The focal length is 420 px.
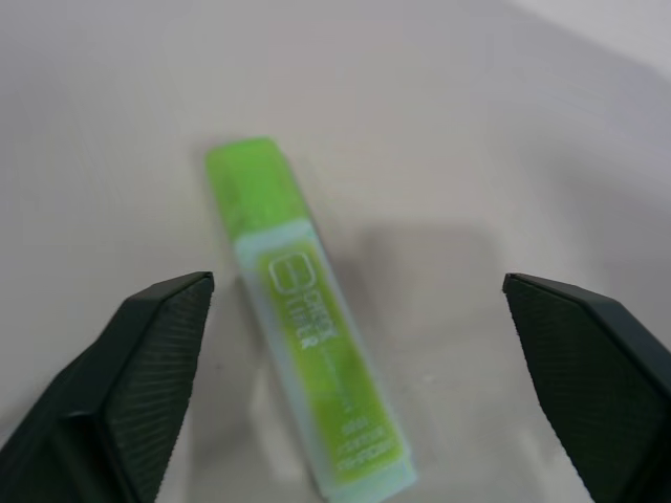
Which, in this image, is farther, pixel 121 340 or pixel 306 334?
pixel 306 334

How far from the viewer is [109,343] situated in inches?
2.55

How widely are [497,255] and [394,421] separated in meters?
0.07

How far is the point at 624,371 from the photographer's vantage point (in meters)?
0.06

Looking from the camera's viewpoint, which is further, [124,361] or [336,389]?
[336,389]

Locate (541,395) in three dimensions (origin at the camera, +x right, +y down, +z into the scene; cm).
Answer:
(4.3, 3.0, 8.5)

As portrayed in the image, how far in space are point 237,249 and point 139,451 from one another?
5.8 cm

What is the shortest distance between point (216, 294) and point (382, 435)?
0.187 feet

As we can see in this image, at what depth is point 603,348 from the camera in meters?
0.07

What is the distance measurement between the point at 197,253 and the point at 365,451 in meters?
0.07

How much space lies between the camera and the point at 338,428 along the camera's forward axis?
9.5 centimetres

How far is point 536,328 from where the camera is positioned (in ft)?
0.29

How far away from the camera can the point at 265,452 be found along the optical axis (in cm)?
10.3

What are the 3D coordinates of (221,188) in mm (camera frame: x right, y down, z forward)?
(-32, -19, 120)

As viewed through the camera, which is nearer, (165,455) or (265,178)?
(165,455)

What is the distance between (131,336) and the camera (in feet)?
0.22

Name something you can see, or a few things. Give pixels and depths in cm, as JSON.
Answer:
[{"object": "lime-green marker", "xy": [309, 331], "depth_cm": 10.4}]

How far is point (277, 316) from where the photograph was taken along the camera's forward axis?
0.346 feet
